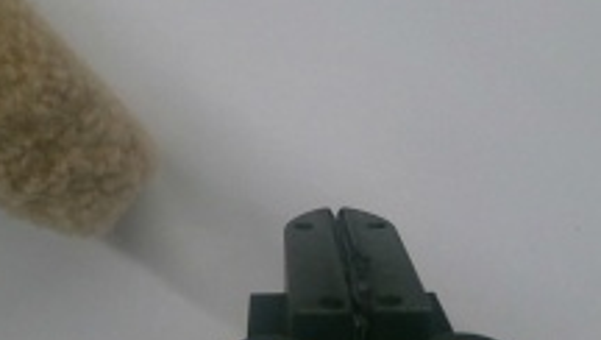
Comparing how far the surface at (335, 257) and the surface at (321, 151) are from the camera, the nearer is the surface at (335, 257).
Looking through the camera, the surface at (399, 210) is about 186 millimetres away.
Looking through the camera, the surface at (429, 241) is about 182 millimetres away.
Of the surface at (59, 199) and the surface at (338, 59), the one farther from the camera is the surface at (338, 59).
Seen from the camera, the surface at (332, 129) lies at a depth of 199 millimetres.
